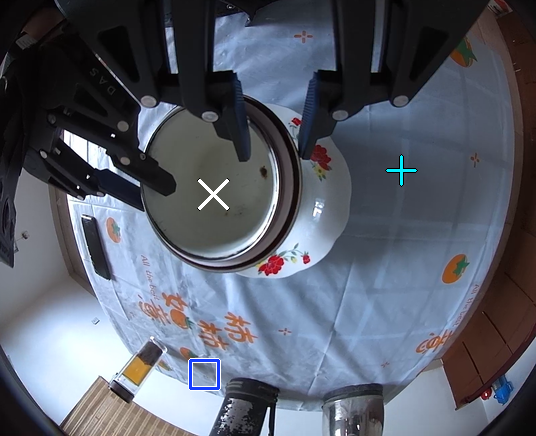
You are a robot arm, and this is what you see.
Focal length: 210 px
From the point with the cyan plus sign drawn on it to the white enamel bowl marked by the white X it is 20.1 cm.
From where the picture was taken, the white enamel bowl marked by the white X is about 17.0 cm away.
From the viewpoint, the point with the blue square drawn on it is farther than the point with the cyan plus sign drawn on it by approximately 19.9 cm.
